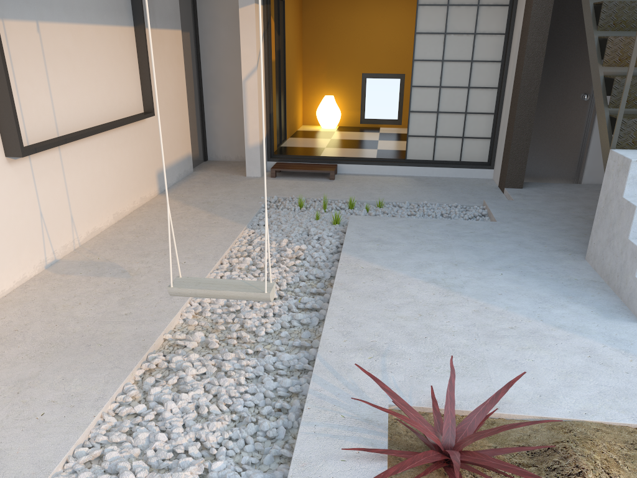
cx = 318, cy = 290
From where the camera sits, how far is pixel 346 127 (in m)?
8.71

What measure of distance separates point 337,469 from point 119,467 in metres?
0.79

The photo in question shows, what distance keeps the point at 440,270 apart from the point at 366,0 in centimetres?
612

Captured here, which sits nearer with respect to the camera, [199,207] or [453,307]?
[453,307]

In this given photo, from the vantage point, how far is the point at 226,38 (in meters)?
6.28

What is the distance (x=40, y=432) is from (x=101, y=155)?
2.71m

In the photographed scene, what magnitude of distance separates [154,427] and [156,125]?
3.79 m

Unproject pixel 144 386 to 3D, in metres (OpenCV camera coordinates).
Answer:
(-0.78, 0.43, 2.47)

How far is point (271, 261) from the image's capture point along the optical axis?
384 cm

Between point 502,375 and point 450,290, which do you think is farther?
point 450,290

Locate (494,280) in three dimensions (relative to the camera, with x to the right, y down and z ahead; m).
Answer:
(1.07, -0.06, 3.36)

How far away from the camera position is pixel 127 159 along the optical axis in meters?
4.67

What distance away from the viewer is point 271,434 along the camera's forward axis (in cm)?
215

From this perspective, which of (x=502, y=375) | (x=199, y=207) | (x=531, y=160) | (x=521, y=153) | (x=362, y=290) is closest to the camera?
(x=502, y=375)

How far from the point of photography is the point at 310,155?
6564 mm

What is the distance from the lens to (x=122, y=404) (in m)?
2.36

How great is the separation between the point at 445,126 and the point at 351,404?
4650 millimetres

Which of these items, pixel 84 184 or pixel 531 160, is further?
pixel 531 160

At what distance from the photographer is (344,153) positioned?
670 centimetres

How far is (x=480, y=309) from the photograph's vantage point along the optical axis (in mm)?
2998

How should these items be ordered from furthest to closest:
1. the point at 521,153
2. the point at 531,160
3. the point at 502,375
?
the point at 531,160 → the point at 521,153 → the point at 502,375

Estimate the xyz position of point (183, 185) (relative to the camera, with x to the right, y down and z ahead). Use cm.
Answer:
(-140, -109, 568)

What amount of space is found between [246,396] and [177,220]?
261 centimetres
